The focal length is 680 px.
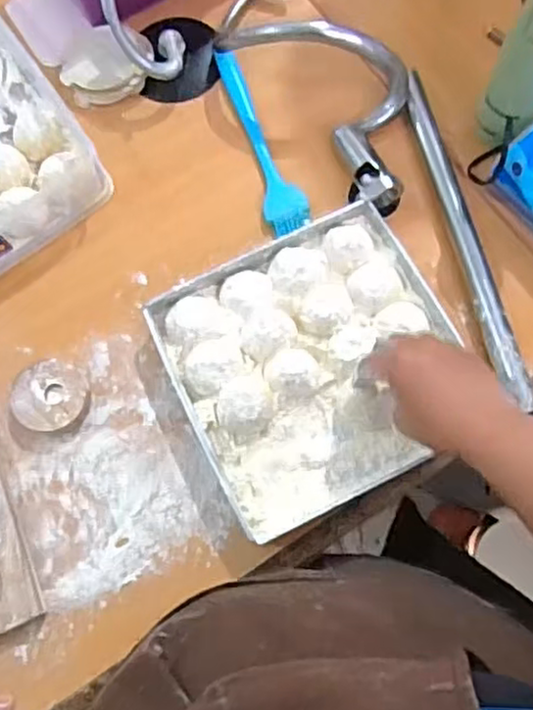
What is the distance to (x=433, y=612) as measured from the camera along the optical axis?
38.7cm

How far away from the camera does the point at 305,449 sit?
58.2cm

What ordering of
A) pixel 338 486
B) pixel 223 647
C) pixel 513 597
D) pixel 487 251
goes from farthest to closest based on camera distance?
pixel 487 251
pixel 338 486
pixel 513 597
pixel 223 647

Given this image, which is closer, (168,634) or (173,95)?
(168,634)

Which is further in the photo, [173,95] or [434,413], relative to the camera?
[173,95]

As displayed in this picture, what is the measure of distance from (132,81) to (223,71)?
3.66 inches

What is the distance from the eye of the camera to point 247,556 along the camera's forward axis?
0.560m

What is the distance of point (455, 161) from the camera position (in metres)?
0.649

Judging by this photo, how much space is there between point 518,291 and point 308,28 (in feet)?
1.032

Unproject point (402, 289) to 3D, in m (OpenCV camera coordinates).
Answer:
(0.117, -0.057, 0.593)

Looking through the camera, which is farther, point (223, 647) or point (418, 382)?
point (418, 382)

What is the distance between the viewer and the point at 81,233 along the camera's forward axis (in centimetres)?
65.7

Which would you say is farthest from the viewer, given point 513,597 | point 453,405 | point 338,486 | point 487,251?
point 487,251

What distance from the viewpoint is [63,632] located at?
0.554 meters

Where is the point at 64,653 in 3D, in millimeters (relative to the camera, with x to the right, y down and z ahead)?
(-161, 238, 549)

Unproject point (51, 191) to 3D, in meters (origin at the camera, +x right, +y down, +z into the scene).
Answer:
(-0.203, -0.154, 0.635)

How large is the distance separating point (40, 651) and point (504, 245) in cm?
53.1

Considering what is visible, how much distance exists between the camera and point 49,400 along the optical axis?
588 mm

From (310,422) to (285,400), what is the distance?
0.033 m

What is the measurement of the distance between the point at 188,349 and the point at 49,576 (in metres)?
0.220

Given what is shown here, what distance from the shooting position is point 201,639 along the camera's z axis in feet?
1.208

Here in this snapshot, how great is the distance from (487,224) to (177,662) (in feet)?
1.557

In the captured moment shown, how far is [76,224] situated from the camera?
0.654 metres
